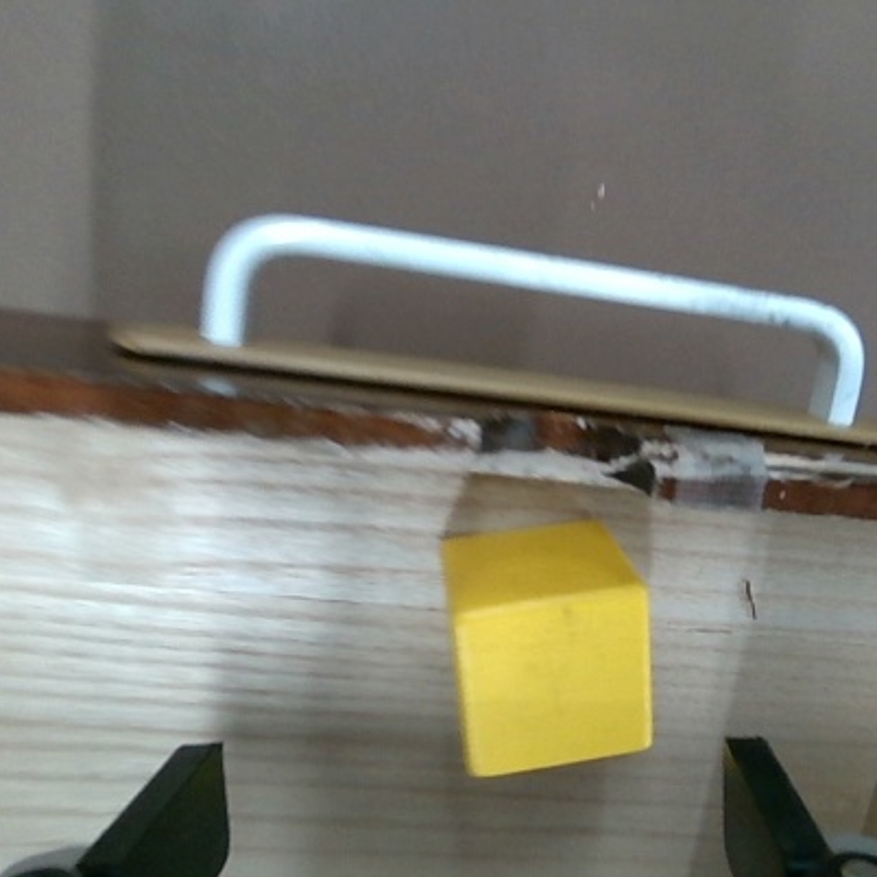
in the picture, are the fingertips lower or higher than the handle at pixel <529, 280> In the picture, the fingertips appear lower than the handle at pixel <529, 280>.
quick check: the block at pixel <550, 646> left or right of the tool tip Looks like right.
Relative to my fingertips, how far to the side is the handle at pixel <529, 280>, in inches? Roughly 0.4 in to the right.
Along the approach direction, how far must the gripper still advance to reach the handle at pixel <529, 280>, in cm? Roughly 4.4 cm.
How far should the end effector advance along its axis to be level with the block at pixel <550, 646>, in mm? Still 36 mm.
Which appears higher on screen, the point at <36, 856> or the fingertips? The fingertips are higher in the picture.
